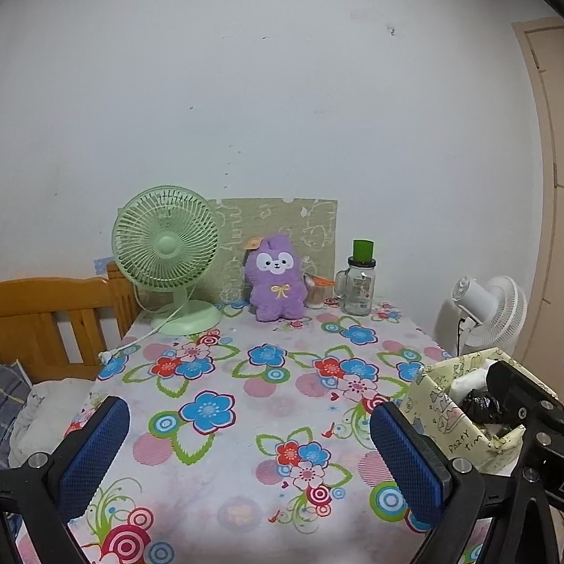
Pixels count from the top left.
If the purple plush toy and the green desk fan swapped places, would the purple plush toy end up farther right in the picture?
No

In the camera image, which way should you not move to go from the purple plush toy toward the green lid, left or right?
Left

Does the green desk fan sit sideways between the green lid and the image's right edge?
No

